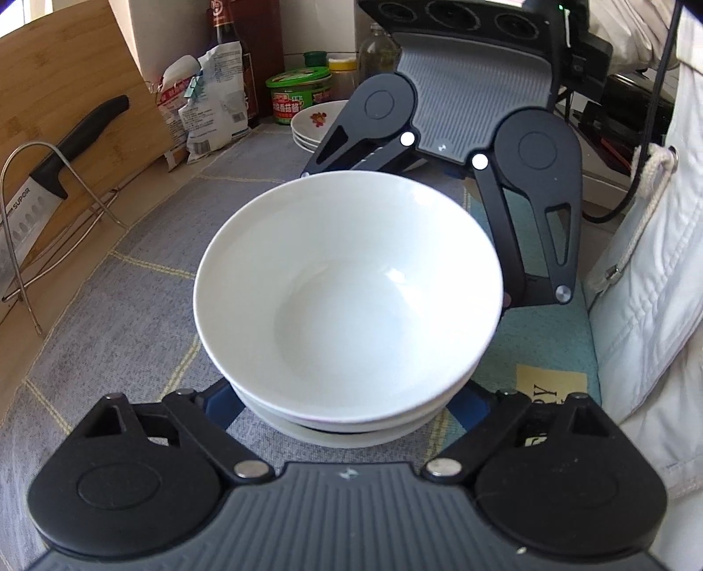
[INFO] spatial distance the surface at (449, 203) to the surface at (626, 347): 15 cm
[INFO] the surface at (458, 181) camera distance: 32 cm
[INFO] camera-to-surface at (166, 377) distance: 18 cm
[INFO] the surface at (387, 500) depth from viewpoint: 5 cm
[INFO] more distant: the surface at (592, 318) or the surface at (449, 203): the surface at (592, 318)
